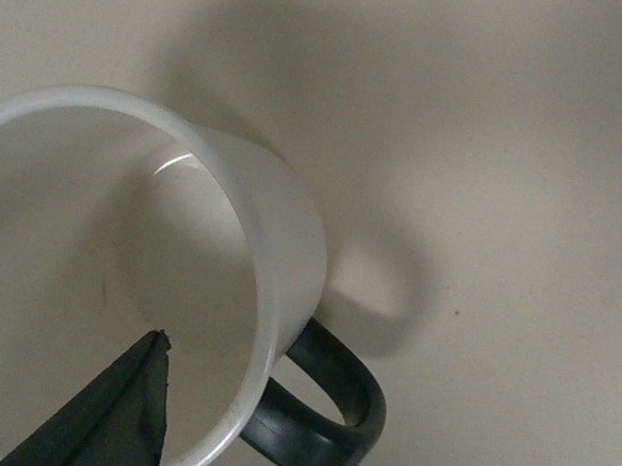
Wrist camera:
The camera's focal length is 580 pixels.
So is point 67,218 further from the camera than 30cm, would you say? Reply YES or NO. NO
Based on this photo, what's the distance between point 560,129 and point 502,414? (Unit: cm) 10cm
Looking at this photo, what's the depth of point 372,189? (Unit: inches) 8in
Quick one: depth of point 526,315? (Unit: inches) 8in
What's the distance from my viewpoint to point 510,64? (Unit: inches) 8in
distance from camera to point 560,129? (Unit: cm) 19cm
